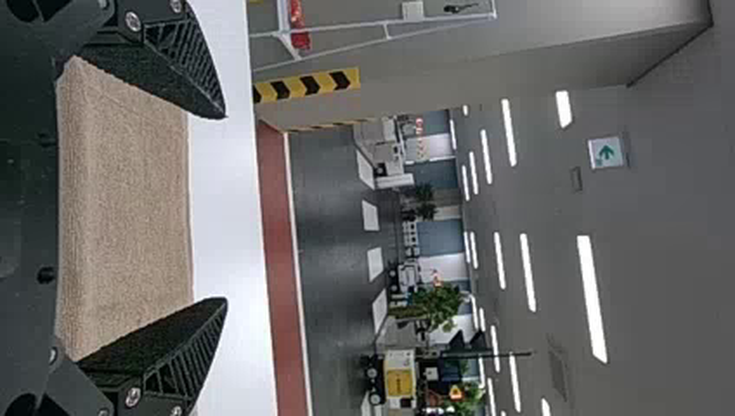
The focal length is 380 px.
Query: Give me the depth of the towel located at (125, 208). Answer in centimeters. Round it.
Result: About 36 centimeters from the camera.
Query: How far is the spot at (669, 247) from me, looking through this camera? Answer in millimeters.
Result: Looks like 2511 millimeters.
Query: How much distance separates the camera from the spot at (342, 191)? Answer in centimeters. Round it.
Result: Close to 544 centimeters.
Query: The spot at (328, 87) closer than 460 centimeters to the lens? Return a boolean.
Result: true
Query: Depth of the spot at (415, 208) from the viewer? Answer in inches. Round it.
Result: It's 368 inches away.
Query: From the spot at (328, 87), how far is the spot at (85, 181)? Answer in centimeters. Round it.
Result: It's about 209 centimeters.
